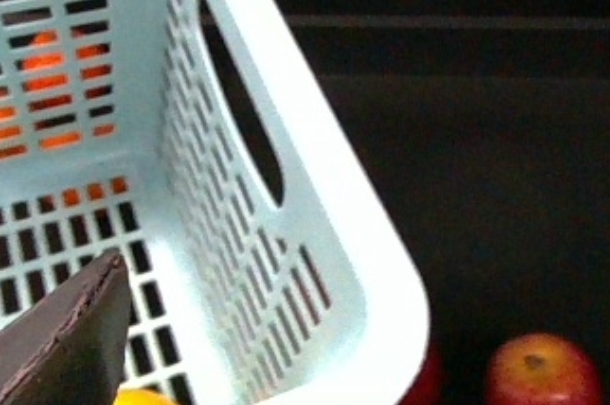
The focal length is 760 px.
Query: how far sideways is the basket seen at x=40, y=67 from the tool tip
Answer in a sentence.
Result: I need to move sideways to line up with the basket seen at x=40, y=67, and the move is 186 mm left.
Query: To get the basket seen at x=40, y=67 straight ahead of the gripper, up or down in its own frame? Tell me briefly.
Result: Go down.
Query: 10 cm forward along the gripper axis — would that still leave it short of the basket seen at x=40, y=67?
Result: Yes.
